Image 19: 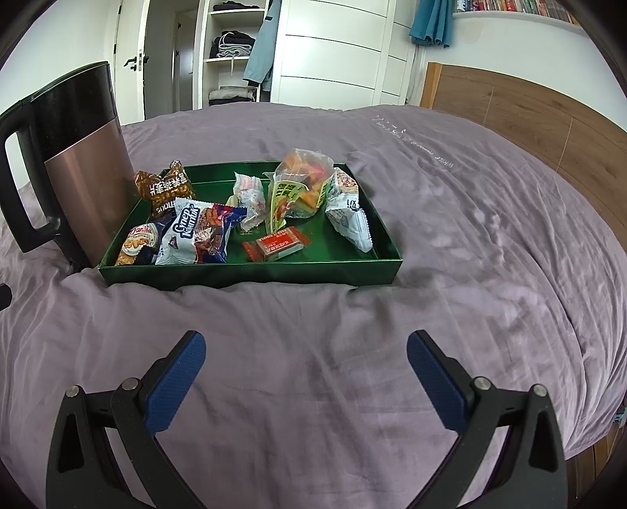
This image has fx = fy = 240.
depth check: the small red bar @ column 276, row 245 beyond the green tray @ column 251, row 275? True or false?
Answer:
True
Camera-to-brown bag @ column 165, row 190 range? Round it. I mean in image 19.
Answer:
~9 in
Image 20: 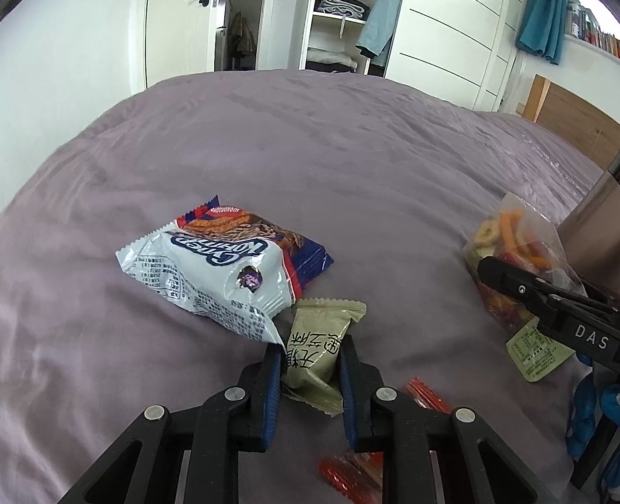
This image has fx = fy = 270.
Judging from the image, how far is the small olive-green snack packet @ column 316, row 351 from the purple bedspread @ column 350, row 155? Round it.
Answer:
~9 in
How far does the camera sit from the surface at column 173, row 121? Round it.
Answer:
~12 in
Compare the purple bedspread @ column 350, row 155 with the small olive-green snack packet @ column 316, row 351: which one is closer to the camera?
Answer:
The small olive-green snack packet
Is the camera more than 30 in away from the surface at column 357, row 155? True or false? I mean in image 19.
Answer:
False
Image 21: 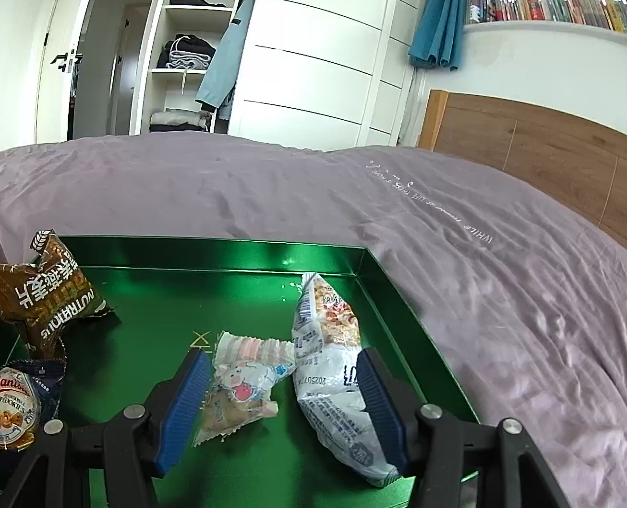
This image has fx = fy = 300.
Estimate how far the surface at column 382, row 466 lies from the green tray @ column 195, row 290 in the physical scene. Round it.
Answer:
~7 in
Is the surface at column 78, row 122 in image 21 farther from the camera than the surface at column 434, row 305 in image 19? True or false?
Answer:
True
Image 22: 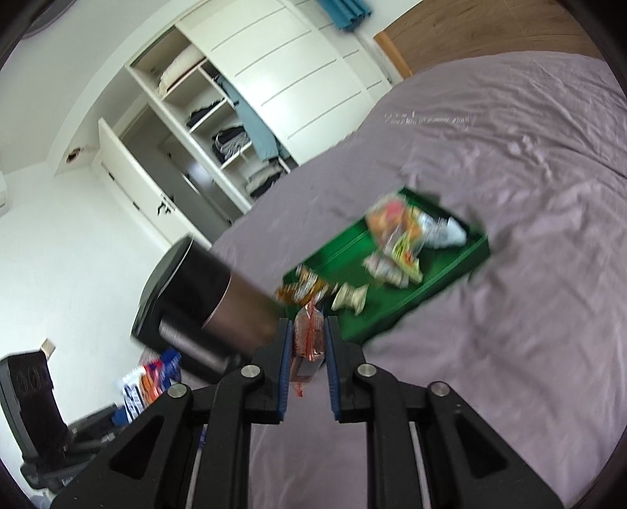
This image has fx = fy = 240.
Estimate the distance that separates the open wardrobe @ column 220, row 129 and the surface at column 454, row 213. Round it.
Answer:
~75 in
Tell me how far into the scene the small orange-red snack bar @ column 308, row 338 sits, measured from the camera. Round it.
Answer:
~4 in
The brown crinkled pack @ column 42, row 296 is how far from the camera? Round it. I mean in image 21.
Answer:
~4 in
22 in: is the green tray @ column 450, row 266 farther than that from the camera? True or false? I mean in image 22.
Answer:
False
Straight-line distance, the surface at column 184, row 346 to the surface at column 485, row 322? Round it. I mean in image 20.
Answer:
~7 in
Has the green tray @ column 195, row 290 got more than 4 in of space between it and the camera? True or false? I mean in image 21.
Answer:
True
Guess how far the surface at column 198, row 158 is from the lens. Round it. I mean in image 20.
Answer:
~9 in
